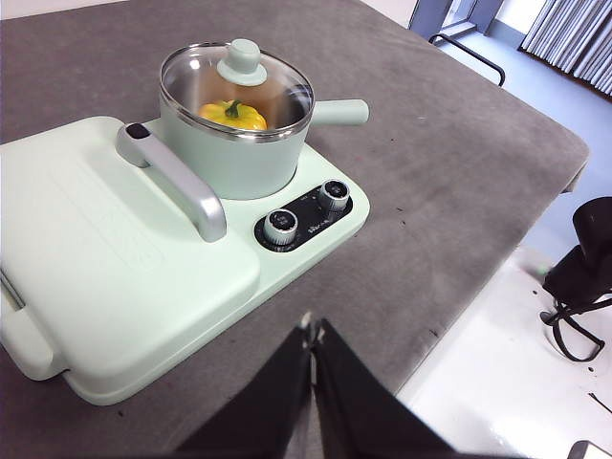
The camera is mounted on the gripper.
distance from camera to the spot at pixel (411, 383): 0.434 meters
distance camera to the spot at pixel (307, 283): 0.481 meters
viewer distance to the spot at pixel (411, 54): 0.920 meters
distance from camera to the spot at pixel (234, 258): 0.376 meters
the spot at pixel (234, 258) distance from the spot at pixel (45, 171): 0.188 meters
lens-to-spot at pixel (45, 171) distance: 0.390 meters
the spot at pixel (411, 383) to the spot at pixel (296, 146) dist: 0.267 meters
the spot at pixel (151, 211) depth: 0.387 meters
